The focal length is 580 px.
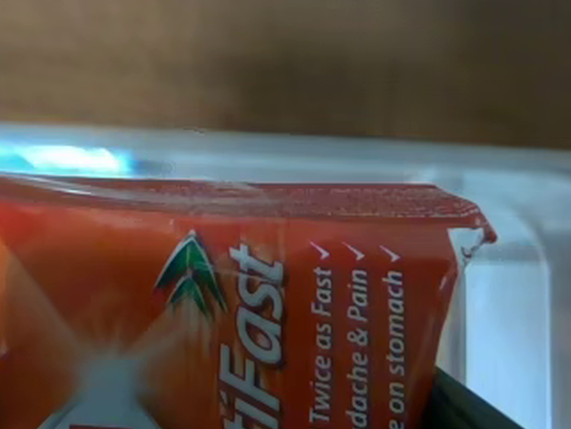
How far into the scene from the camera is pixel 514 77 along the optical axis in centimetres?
24.6

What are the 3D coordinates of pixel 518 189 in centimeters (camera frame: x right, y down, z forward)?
(9.0, -1.0, 24.2)

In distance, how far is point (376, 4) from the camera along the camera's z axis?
9.71 inches

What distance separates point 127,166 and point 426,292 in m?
0.175

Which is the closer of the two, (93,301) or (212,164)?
(93,301)

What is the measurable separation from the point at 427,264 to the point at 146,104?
18.1cm

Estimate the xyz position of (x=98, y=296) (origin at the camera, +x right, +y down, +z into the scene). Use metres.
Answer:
(-0.025, 0.011, 0.075)

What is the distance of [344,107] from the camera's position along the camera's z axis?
0.240 metres

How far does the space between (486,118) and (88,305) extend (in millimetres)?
205

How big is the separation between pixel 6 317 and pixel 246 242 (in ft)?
0.113

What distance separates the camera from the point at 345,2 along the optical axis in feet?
0.807

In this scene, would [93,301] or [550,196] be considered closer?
[93,301]

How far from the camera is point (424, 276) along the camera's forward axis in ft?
0.264

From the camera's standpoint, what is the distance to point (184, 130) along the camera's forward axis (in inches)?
9.24

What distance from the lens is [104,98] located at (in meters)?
0.235

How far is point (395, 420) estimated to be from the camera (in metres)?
0.082

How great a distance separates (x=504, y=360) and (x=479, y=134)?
88 millimetres

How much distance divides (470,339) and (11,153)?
0.198 metres

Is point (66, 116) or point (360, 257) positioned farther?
point (66, 116)

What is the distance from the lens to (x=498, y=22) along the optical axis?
0.248 meters

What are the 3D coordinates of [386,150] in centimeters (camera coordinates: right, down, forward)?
(3.9, -2.6, 23.8)
